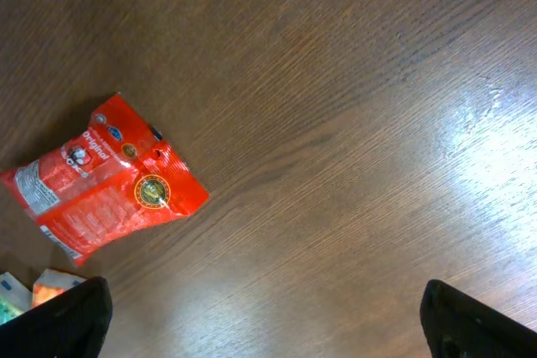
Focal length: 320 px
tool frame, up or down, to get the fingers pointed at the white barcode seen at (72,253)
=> down
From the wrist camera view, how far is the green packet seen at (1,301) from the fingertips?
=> 37.9 cm
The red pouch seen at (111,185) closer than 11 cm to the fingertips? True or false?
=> false
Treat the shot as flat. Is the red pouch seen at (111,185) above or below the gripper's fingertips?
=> above
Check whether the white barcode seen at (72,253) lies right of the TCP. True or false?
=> false
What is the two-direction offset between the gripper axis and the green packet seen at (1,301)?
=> left 27.7 cm / down 18.7 cm
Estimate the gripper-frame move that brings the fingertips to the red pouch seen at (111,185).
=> left 12.1 cm / down 4.0 cm / forward 15.6 cm
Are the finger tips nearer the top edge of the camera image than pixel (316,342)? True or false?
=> true
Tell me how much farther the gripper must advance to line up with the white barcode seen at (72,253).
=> 16.5 cm
